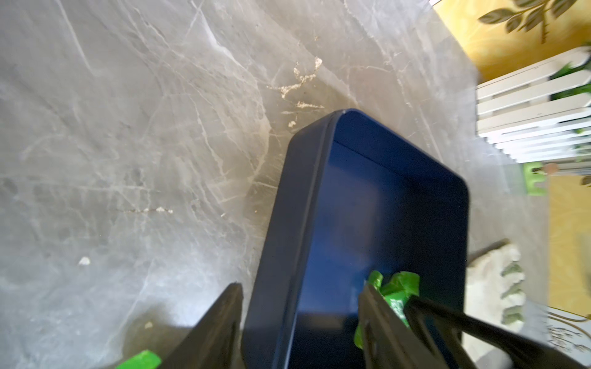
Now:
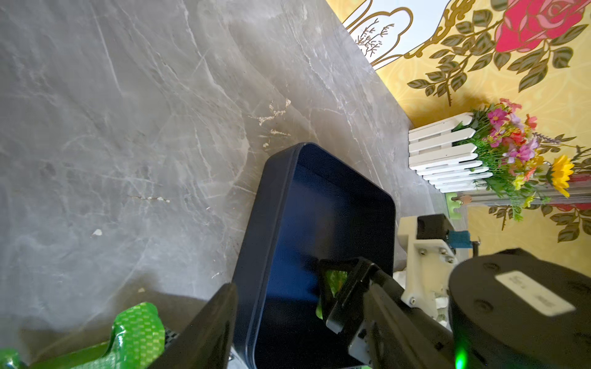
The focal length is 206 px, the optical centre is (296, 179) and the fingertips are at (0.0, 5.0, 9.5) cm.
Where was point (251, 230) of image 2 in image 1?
[271, 235]
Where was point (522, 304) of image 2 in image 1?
out of view
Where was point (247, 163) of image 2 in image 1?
[270, 151]
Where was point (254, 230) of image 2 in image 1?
[275, 234]
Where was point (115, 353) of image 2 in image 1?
out of view
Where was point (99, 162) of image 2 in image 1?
[75, 170]
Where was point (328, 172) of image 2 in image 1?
[374, 150]
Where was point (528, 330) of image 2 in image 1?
out of view
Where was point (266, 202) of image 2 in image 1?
[290, 197]
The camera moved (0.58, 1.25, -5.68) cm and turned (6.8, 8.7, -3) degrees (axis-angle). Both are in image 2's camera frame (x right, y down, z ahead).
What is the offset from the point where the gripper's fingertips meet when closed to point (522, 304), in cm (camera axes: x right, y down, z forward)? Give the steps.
Same point in image 1: out of view, so can't triangulate
Depth ≈ 8.7 cm
Right of the camera ≈ 9.5 cm
Down from the camera ≈ 5.0 cm
From the fingertips = (right, down, depth) - fingertips = (9.5, 5.0, 8.7) - (0.0, 5.0, 9.5) = (9.5, 0.0, -0.8) cm
Is that point where the fingertips would close? no
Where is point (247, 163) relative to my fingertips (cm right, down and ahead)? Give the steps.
Same point in image 1: (270, 151)
Lens distortion: small
Without the rotation = (270, 151) rotated by (-6.8, -8.7, 3) degrees = (239, 173)
Parallax in y = 173 - 163 = 10 px
Pixels from centre = 173 - 179 = -6 px
Depth = (focal length · move down - pixels from centre · move ahead) / parallax = (206 · 1.25 - (-6) · (-5.68)) / 10 = (257.5 - 34.08) / 10 = 223.42 / 10 = 22.3 cm
Right of the camera = (x - centre x) · depth / focal length = (247 - 296) · 22.3 / 206 = -5.3 cm
Down from the camera = (y - centre y) · depth / focal length = (163 - 179) · 22.3 / 206 = -1.7 cm
From the fingertips = (right, down, depth) - fingertips = (-5.3, -1.7, 22.3) - (0.0, 5.0, 9.5) = (-5.3, -6.7, 12.8) cm
Is that point where the fingertips would close? no
